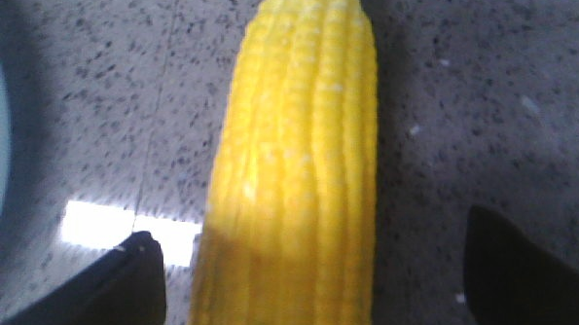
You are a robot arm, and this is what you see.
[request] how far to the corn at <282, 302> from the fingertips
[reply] 1.3 centimetres
